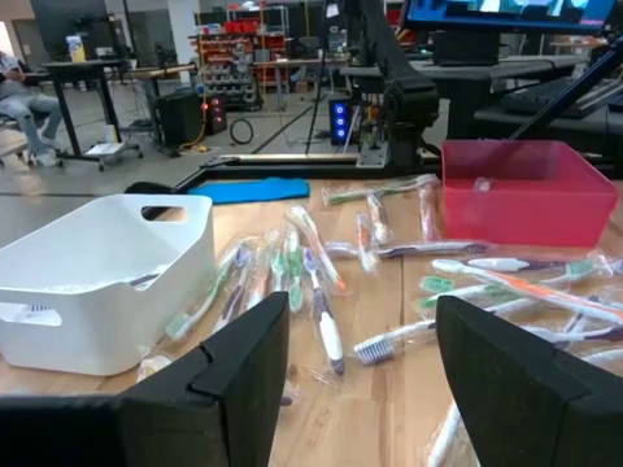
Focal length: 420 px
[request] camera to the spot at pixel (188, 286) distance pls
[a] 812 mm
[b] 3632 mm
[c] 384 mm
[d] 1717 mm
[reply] [c]
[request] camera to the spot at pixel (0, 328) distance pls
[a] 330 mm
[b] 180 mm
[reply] [a]
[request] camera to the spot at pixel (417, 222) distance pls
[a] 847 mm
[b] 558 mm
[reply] [b]
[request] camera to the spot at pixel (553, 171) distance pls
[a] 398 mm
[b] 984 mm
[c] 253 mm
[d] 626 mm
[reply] [d]
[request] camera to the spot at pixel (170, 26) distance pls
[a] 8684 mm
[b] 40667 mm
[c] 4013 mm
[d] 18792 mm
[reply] [c]
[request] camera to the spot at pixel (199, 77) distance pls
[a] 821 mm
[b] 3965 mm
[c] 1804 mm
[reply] [b]
